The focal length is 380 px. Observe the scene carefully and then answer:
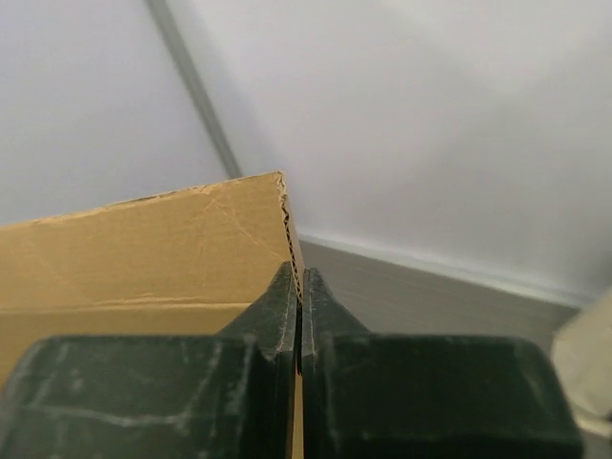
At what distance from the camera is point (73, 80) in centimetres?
64.0

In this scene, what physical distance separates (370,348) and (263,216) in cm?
13.0

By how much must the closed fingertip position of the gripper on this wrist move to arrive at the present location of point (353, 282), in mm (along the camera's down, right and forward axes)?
(103, 106, 698)

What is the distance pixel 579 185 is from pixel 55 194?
86.1 cm

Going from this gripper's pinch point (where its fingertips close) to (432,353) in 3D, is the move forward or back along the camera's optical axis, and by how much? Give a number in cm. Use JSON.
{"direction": "back", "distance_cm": 11.6}

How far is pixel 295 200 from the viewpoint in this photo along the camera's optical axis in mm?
963

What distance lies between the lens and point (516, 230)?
68.0cm

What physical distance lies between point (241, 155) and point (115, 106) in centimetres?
31.7

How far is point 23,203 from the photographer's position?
0.61m

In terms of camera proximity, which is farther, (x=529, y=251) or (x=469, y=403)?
(x=529, y=251)

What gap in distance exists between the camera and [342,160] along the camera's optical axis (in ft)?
2.56

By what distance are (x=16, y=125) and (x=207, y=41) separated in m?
0.37

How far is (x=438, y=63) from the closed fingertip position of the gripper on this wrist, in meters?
0.52

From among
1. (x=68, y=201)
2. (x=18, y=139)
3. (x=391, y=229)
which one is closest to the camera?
(x=18, y=139)

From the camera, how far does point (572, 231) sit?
2.047ft

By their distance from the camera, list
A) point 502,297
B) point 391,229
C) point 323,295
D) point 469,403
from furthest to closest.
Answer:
point 391,229 > point 502,297 > point 323,295 > point 469,403

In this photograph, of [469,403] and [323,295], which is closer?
[469,403]

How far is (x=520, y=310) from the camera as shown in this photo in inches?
27.43

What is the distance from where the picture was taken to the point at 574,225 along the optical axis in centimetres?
61.4

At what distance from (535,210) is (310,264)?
0.49 metres

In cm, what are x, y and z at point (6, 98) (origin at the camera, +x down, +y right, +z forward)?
(-20.0, -46.4, 57.0)

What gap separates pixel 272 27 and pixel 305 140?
0.23 m

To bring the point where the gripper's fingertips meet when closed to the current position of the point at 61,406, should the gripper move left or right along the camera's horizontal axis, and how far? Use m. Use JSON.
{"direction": "left", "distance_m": 0.017}

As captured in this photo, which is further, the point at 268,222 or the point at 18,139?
the point at 18,139

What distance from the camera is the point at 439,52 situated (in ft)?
1.77

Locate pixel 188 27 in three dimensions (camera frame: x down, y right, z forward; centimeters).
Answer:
(-40.6, -23.9, 74.7)

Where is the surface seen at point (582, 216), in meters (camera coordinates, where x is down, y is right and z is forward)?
(-0.020, 0.443, 0.595)
